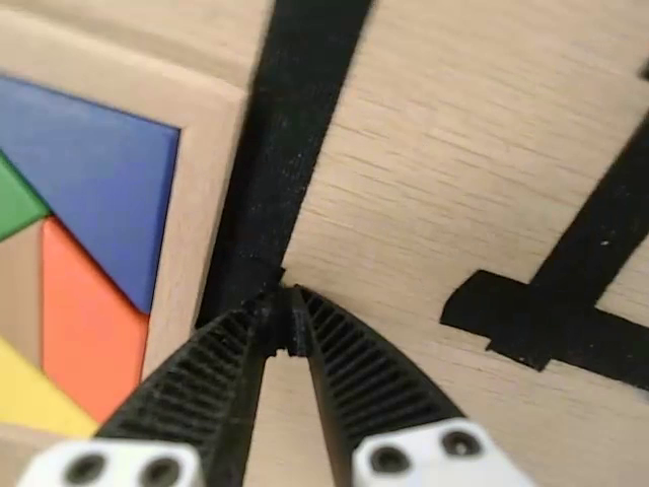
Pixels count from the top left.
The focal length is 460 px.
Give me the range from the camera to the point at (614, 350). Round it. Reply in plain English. Along the camera's viewing axis, the point at (614, 350) is 0.12 meters out.
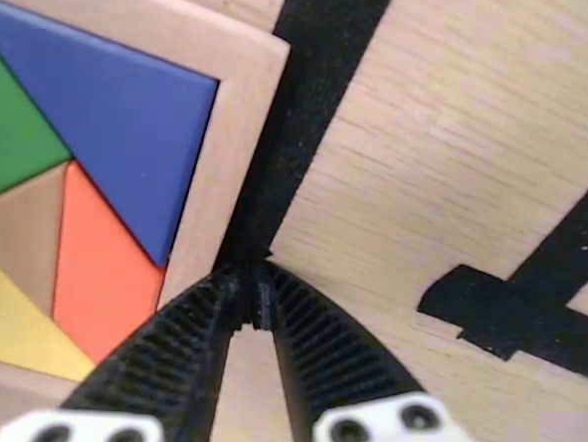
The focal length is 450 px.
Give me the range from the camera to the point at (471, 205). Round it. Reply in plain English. Along the camera's viewing axis, the point at (471, 205) is 0.11 meters out.
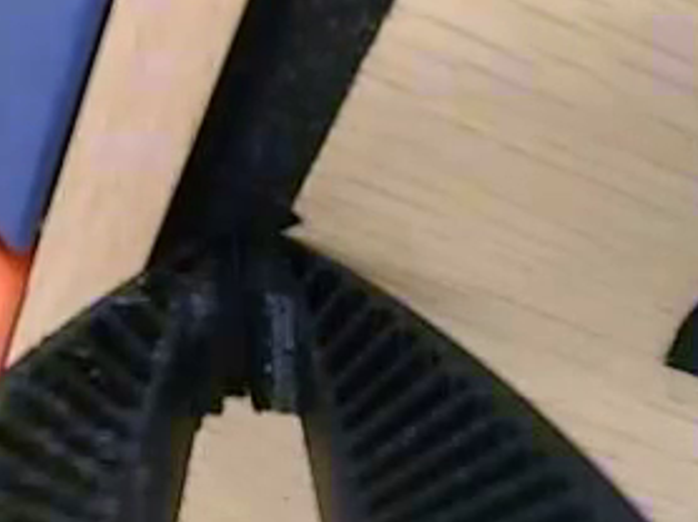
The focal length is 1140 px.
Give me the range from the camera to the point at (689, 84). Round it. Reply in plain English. Along the camera's viewing axis, the point at (689, 84) is 0.11 meters out.
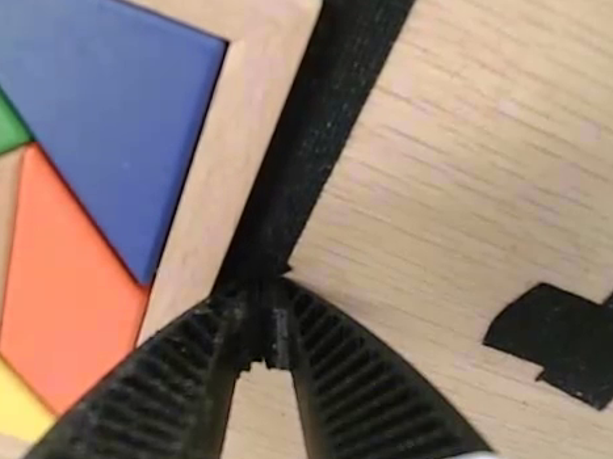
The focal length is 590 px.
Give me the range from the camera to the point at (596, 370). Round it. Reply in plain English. Along the camera's viewing axis, the point at (596, 370) is 0.13 meters out.
